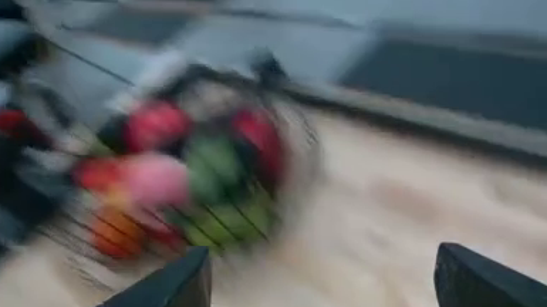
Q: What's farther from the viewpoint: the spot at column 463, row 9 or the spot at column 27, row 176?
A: the spot at column 463, row 9
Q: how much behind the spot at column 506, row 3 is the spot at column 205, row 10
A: 4.7 ft
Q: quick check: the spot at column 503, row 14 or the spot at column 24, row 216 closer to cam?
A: the spot at column 24, row 216
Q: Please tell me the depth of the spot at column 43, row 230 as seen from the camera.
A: 2.3 ft
